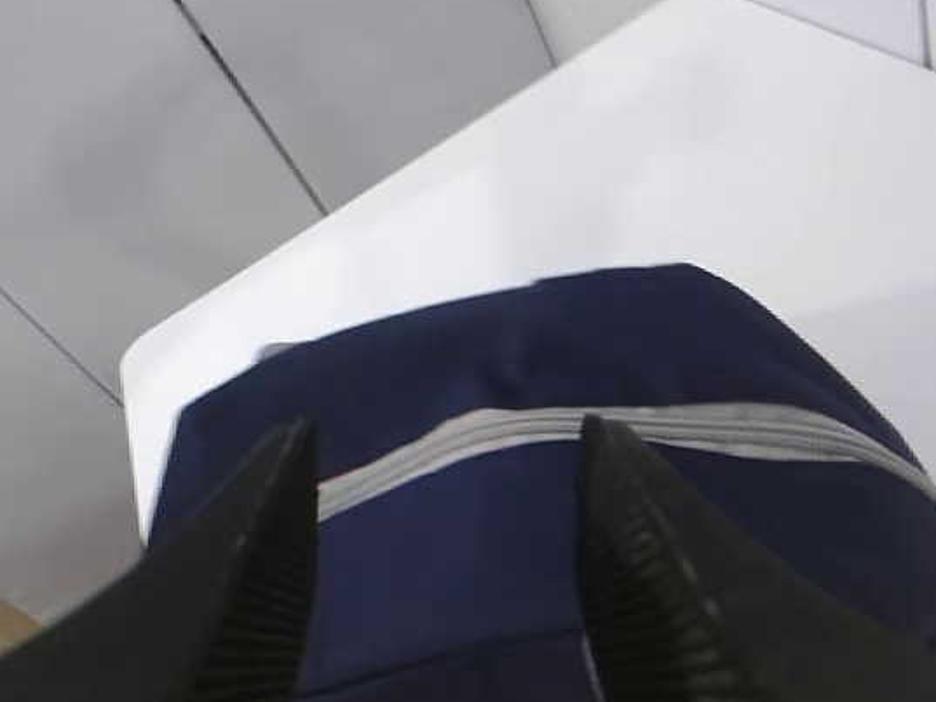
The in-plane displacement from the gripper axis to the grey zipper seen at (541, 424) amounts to 2.7cm right and 5.0cm down.
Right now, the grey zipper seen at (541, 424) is 10.4cm from the gripper tips.
